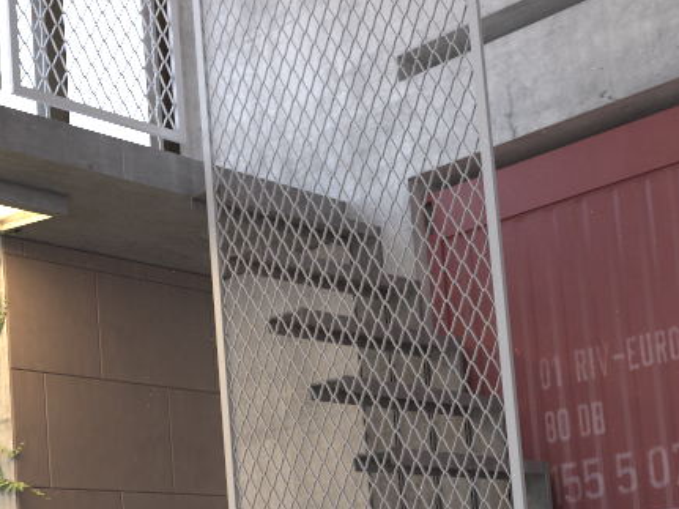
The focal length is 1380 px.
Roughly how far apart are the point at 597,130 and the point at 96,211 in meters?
2.08

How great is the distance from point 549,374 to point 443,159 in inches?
41.6

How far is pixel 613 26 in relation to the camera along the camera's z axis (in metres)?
5.64

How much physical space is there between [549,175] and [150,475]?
219 centimetres

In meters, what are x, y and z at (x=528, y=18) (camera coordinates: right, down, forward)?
(0.79, -0.97, 6.13)

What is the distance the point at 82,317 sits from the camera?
20.2ft

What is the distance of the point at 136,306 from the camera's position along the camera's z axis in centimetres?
641

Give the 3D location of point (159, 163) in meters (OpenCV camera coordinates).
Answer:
(-0.71, -0.35, 5.61)

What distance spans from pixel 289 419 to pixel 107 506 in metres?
0.98

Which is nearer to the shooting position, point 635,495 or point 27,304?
point 635,495

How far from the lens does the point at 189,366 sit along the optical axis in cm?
657

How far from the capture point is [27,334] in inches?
232

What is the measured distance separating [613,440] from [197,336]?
2168 millimetres

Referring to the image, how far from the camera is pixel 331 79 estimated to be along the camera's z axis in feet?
21.7

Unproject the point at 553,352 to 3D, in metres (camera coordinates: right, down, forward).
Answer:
(0.88, 0.40, 5.69)

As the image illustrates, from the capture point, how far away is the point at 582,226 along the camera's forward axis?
5.72m

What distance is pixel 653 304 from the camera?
544 centimetres

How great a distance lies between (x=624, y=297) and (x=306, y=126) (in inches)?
74.3

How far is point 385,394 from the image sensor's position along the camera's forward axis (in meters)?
5.12
